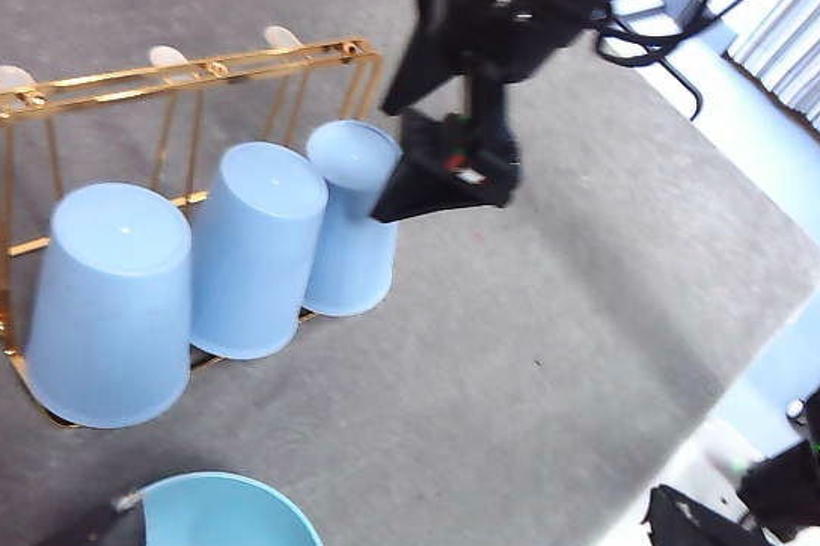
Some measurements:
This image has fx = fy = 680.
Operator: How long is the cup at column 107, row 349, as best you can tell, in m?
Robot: Around 0.128 m long.
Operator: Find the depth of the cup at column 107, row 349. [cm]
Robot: 31.9 cm or so.
